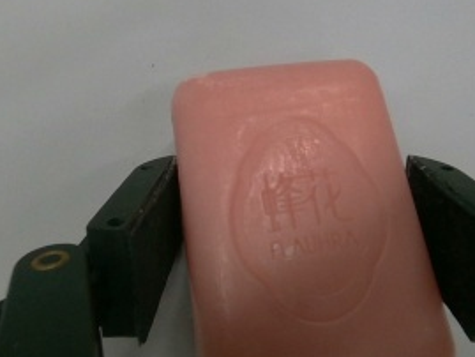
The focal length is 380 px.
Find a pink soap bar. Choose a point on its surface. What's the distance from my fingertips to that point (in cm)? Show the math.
Where the fingertips would meet: at (283, 186), depth ≈ 11.4 cm
Pink soap bar: at (315, 290), depth ≈ 7.5 cm
Forward = object depth - fingertip depth = 7.5 - 11.4 = -3.9 cm
Right of the fingertips ≈ 0.3 cm
Down from the fingertips ≈ 1.8 cm
Distance = sqrt(forward^2 + right^2 + down^2) = sqrt((-3.9)^2 + 0.3^2 + 1.8^2) = 4.3 cm
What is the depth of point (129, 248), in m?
0.066
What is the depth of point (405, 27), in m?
0.133
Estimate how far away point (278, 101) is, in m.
0.085
